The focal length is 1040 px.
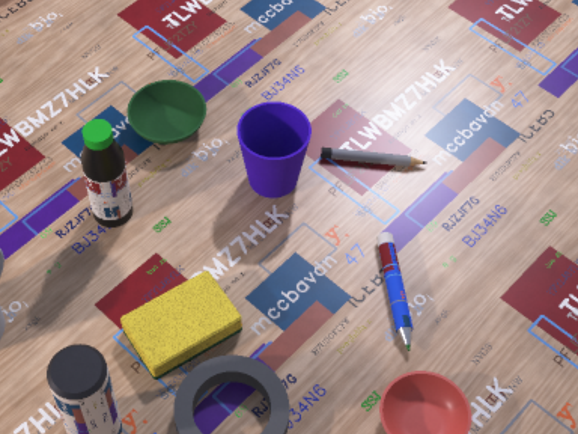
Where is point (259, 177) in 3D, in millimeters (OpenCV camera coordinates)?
(-32, -43, 1135)

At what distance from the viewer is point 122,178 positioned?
108.8 centimetres

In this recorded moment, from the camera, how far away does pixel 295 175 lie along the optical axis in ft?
3.765

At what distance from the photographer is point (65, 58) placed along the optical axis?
50.53 inches

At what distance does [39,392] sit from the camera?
1033mm

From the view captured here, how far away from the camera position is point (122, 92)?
1.254m

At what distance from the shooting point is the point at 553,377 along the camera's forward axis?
1060 mm

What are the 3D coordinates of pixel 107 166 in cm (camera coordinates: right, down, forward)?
(-18.6, -5.2, 105.8)

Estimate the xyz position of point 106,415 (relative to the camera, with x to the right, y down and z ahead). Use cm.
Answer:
(-16.6, 17.9, 94.3)

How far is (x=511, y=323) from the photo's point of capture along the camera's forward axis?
43.03 inches

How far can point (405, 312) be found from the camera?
107.7cm

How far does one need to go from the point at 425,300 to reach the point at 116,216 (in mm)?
342

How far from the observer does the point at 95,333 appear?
3.516ft
